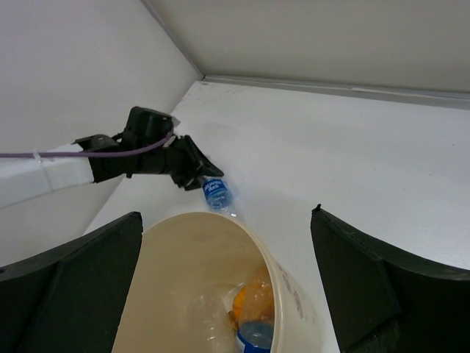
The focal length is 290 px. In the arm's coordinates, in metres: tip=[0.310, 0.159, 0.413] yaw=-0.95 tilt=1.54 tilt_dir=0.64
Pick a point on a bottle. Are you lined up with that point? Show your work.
Bottle: pixel (211, 329)
Spot straight below the gripper: (344, 335)
Error right in the picture ≈ -0.199 m
Error up in the picture ≈ 0.017 m
Picture right, in the arm's axes = (cos(yaw), sin(yaw)) = (cos(-0.95), sin(-0.95)) = (0.582, -0.813)
Picture up, in the arm's axes = (-sin(yaw), cos(yaw)) = (0.813, 0.582)
Move = error right * picture right + error up * picture up = -0.199 * (0.582, -0.813) + 0.017 * (0.813, 0.582) = (-0.102, 0.172) m
New position = tip + move = (0.310, 0.159) + (-0.102, 0.172) = (0.208, 0.331) m
Length of the move = sqrt((-0.102)^2 + 0.172^2) = 0.200 m
Lined up (within 0.02 m)? 0.200 >= 0.02, so no
